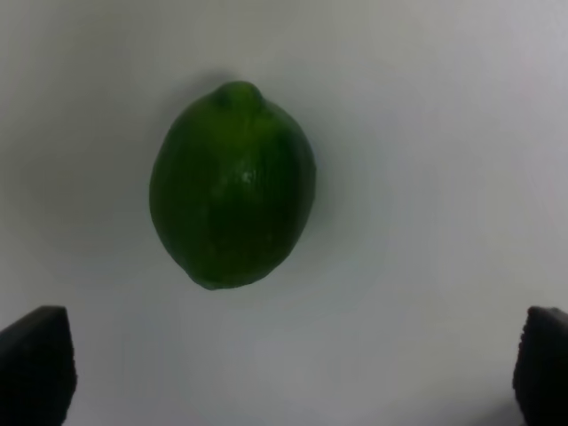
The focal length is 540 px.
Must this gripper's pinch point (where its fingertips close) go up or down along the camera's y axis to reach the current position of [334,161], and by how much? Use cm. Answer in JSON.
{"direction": "up", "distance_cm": 5.5}

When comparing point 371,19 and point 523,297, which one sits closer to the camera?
point 371,19

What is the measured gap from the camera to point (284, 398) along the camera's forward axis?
30.4 centimetres

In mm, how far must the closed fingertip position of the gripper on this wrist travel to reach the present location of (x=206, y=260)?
105

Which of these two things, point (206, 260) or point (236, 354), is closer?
point (206, 260)

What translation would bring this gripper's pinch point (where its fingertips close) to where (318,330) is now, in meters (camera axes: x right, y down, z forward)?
(0.015, 0.032, 0.168)

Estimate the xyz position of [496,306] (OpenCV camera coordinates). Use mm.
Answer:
(103, 46, 267)

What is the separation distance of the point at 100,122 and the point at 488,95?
7.29 inches

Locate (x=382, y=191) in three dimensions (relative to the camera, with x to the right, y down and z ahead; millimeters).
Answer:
(46, -11, 260)

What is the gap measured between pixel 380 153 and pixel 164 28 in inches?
4.59

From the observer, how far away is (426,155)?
0.251 m

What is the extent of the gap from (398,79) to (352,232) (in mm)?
76

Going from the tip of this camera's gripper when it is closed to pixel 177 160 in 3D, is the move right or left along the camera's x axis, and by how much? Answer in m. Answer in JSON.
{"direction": "left", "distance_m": 0.046}

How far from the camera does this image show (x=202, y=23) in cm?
25.1

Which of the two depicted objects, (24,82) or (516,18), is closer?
(516,18)

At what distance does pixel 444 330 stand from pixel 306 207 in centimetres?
10.6

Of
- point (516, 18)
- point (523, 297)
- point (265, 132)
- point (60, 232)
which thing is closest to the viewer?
point (265, 132)

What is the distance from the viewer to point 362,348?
0.287m

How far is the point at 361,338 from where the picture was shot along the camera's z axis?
11.23 inches

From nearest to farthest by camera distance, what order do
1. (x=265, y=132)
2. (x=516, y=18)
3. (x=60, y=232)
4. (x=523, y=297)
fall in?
(x=265, y=132)
(x=516, y=18)
(x=523, y=297)
(x=60, y=232)

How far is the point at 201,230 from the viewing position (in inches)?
8.36

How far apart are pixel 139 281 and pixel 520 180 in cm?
20.0

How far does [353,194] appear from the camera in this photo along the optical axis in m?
0.262

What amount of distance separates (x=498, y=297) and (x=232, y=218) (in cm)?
14.2

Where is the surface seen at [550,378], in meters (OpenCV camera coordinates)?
(0.053, 0.033, 0.109)

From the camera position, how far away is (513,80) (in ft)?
0.773

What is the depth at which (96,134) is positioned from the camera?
276 millimetres
